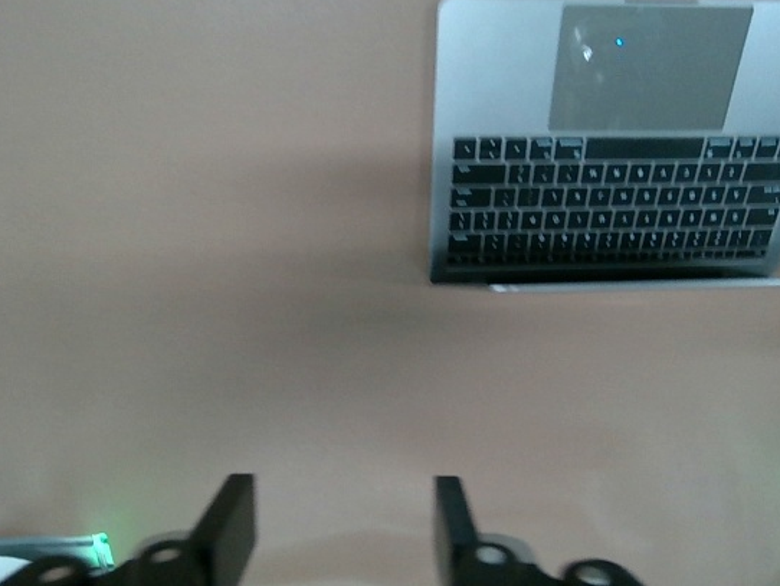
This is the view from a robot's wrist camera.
- Please find the distance between the laptop and the gripper's fingertips. Give it in centimetres. Number only.
= 36.1
